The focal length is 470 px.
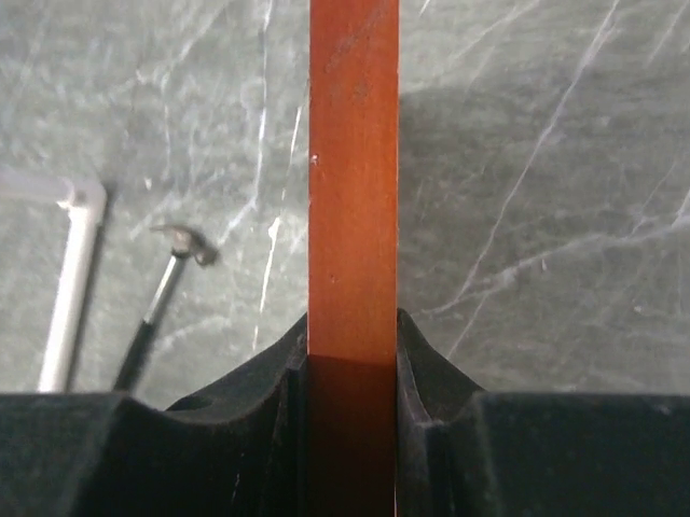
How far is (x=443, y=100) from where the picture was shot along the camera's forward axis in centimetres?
40.5

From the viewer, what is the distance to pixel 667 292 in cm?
33.9

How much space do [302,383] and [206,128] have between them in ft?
1.541

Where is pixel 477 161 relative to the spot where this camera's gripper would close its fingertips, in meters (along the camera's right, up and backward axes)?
(0.109, 0.102, -0.245)

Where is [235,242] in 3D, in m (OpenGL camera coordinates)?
(-0.114, 0.017, -0.503)

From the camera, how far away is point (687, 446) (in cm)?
3.0

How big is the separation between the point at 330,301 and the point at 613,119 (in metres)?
0.353

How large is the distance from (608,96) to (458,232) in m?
0.159

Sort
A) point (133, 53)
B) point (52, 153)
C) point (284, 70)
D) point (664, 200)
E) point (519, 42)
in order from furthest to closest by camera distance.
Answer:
point (52, 153)
point (133, 53)
point (284, 70)
point (519, 42)
point (664, 200)

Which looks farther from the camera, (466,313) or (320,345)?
(466,313)

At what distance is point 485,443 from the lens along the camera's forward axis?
3.7cm

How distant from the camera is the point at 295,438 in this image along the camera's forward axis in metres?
0.093

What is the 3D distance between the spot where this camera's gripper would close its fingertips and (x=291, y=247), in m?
0.331

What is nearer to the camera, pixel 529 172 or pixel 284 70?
pixel 529 172

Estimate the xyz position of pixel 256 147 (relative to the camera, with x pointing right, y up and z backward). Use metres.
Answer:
(-0.090, 0.115, -0.488)

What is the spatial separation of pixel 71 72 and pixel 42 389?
0.395 metres

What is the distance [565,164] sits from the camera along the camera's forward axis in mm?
365

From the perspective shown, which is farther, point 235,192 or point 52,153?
point 52,153

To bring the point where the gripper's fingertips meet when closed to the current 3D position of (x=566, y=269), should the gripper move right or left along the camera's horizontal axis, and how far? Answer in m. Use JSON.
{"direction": "right", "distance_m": 0.175}

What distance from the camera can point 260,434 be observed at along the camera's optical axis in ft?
0.222

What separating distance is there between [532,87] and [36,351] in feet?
2.226

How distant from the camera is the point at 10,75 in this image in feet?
2.126

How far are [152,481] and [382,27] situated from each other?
0.260ft

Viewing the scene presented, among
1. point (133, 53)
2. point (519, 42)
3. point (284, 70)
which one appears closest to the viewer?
point (519, 42)

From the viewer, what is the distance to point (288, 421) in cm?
8.6

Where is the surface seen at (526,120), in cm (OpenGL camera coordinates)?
(15.1, 11.5, -37.6)

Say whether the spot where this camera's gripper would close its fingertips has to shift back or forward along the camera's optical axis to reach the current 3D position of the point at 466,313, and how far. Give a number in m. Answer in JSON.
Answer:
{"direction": "forward", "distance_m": 0.253}
